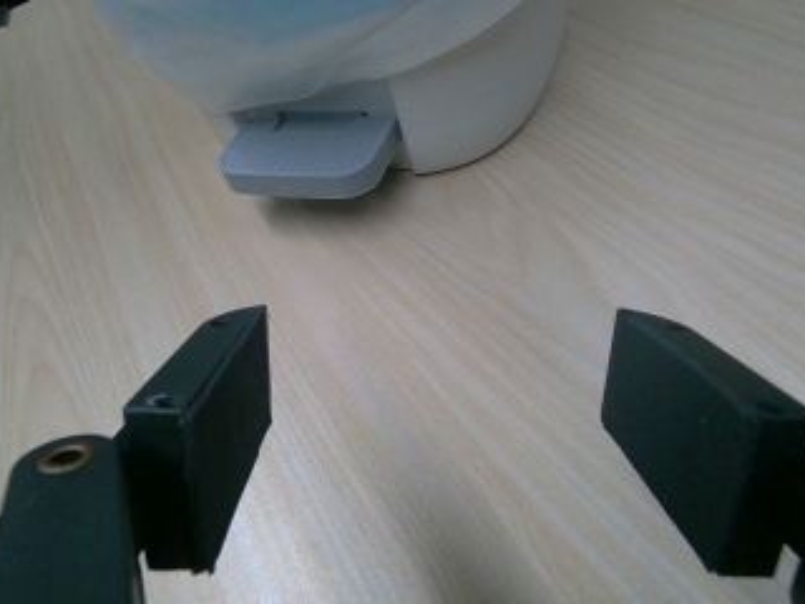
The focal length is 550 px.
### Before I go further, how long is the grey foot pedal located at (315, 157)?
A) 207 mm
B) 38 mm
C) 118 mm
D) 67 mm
D)

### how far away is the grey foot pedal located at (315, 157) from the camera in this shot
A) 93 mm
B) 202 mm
B)

